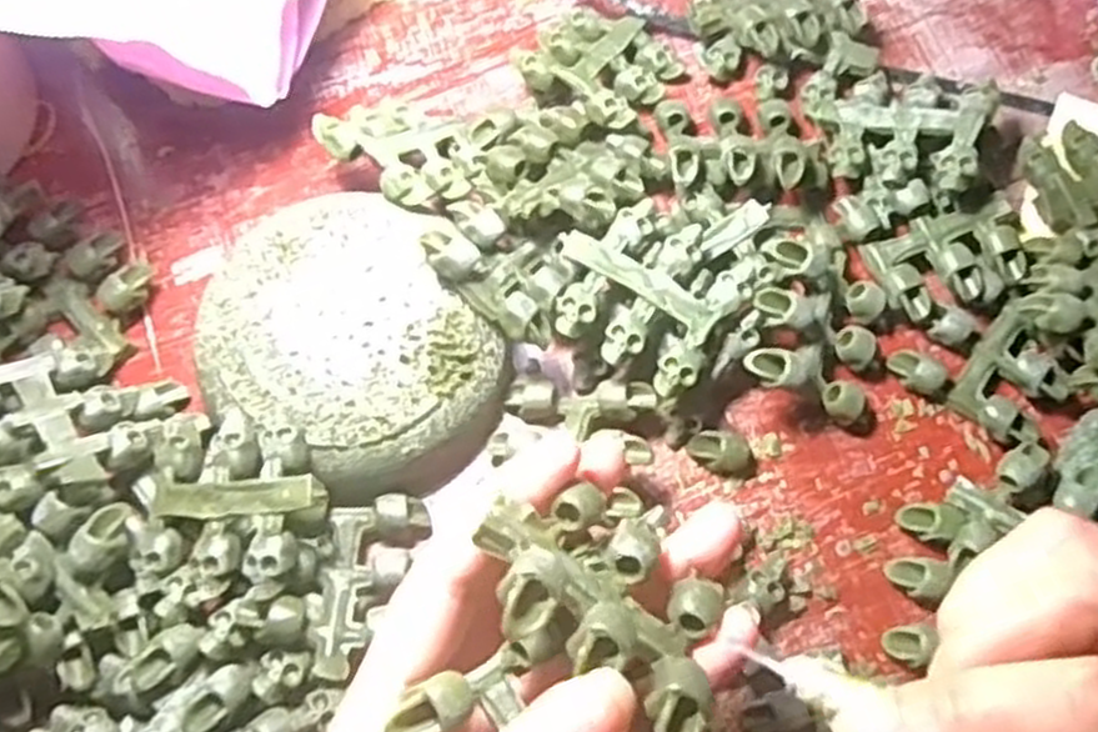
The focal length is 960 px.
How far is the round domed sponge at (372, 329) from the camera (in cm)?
34.0
